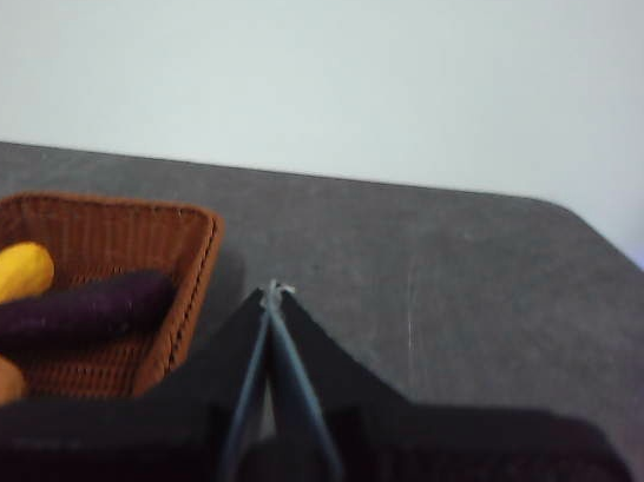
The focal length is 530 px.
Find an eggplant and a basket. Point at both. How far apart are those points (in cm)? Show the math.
Eggplant: pixel (129, 302), depth: about 37.1 cm
Basket: pixel (97, 237), depth: about 47.8 cm
Difference in the image plane: about 6.9 cm
Depth difference = 47.8 - 37.1 = 10.7 cm
Straight-line distance = sqrt(difference in the image plane^2 + depth difference^2) = sqrt(6.9^2 + 10.7^2) = 12.7 cm
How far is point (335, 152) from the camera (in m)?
0.781
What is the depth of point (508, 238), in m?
0.649
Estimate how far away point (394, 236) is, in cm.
62.2
